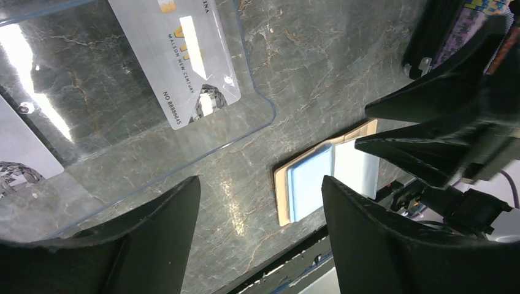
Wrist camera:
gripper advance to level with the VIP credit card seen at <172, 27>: 0.07 m
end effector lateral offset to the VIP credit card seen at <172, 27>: left 0.05 m
